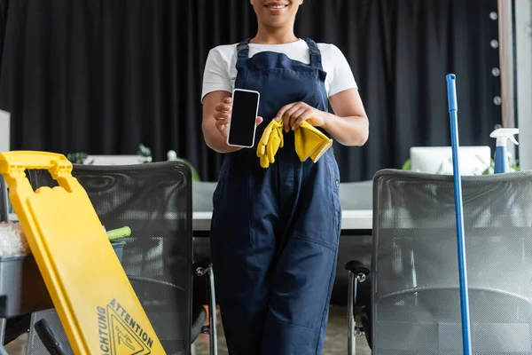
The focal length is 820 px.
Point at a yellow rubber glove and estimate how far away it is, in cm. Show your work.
Location: (270, 143)
Opposite edges: (262, 167), (277, 122)
Apparent size = √((277 - 262)² + (167 - 122)²) = 47 px
Physical size ≈ 12.4 cm
Distance = focal length × physical size / apparent size = 820 × 12.4 / 47 = 216.3 cm
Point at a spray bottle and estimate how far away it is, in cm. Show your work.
Location: (502, 147)
Opposite edges: (499, 173), (505, 128)
Apparent size = √((505 - 499)² + (173 - 128)²) = 45 px
Physical size ≈ 15.3 cm
Distance = focal length × physical size / apparent size = 820 × 15.3 / 45 = 278.8 cm
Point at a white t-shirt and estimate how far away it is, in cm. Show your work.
Location: (293, 51)
Opposite edges: (205, 66), (348, 64)
Apparent size = √((348 - 205)² + (66 - 64)²) = 143 px
Physical size ≈ 40.9 cm
Distance = focal length × physical size / apparent size = 820 × 40.9 / 143 = 234.5 cm
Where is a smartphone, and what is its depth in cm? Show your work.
Location: (243, 118)
Opposite edges: (239, 146), (246, 90)
Apparent size = √((246 - 239)² + (146 - 90)²) = 56 px
Physical size ≈ 14.7 cm
Distance = focal length × physical size / apparent size = 820 × 14.7 / 56 = 215.2 cm
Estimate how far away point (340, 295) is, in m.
3.150
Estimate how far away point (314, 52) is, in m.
2.310
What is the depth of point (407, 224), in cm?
234.9
